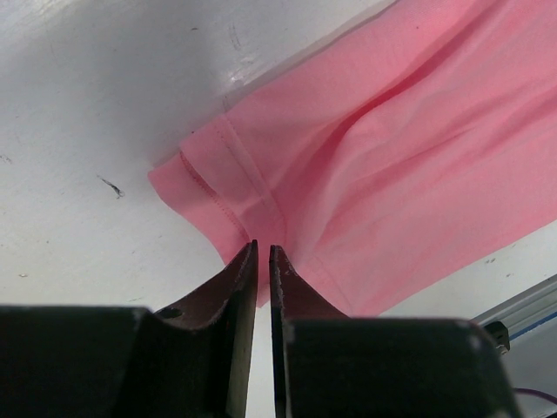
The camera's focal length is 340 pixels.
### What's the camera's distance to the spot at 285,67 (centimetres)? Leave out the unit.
14.3

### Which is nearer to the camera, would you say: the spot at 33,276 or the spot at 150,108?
spot at 150,108

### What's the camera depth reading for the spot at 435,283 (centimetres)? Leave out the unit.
27.5

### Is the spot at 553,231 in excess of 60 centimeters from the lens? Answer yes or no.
no

